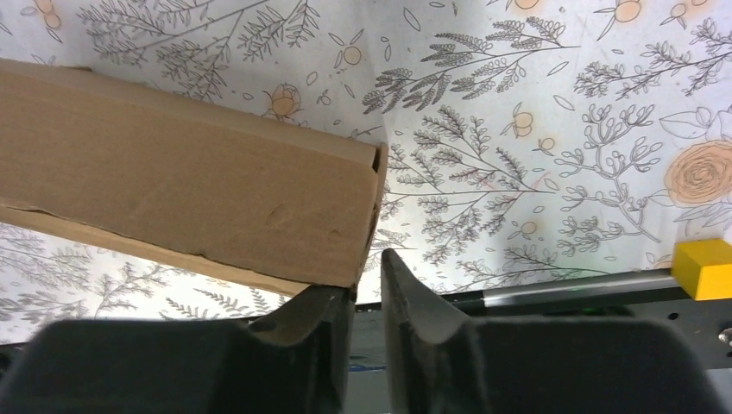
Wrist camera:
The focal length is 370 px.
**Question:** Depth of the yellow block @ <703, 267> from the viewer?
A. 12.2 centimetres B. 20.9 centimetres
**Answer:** B

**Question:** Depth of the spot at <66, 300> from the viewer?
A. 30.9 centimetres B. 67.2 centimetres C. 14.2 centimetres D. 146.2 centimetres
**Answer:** A

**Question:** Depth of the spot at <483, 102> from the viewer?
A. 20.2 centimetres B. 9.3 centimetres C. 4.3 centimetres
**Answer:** A

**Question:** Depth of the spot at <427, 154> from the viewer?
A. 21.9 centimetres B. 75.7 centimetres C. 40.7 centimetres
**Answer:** A

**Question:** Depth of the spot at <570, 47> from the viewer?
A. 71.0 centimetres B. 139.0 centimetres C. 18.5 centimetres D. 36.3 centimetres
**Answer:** C

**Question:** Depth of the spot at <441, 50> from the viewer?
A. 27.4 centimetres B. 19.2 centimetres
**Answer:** B

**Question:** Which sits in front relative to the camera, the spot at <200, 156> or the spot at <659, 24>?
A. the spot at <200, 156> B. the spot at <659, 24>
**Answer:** A

